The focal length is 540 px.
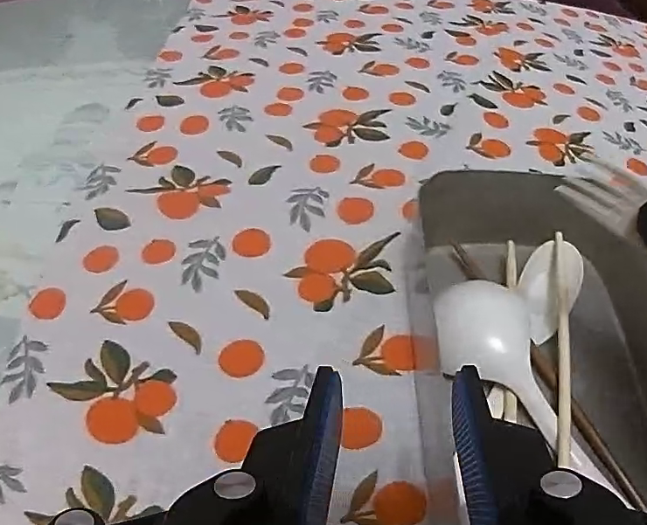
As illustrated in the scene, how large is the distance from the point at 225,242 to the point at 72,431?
0.13m

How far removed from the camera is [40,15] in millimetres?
551

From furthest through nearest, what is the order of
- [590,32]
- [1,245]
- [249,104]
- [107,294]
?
[590,32] → [249,104] → [1,245] → [107,294]

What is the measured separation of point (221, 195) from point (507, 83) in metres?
0.27

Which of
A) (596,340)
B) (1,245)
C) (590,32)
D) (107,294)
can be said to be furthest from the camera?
(590,32)

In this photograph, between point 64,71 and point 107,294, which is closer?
point 107,294

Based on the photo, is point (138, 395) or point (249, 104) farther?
point (249, 104)

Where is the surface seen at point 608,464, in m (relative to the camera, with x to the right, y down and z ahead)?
(0.126, 0.094, 0.207)

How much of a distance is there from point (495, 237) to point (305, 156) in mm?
138

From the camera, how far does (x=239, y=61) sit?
17.44 inches

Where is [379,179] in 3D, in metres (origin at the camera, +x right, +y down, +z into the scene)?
(0.035, -0.053, 0.337)

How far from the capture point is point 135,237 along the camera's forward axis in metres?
0.30

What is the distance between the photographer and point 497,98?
0.41m

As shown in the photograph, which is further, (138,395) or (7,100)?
(7,100)

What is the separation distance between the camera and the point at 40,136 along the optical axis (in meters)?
0.38

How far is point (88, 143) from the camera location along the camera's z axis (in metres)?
0.37

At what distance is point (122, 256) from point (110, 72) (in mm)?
236

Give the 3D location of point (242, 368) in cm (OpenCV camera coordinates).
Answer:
(-3.9, 4.9, 24.8)

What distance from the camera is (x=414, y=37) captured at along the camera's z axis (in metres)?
0.48

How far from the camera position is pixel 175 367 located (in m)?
0.25

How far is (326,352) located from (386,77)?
0.877 feet

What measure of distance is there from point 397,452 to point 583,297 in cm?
13.9

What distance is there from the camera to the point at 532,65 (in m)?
0.46
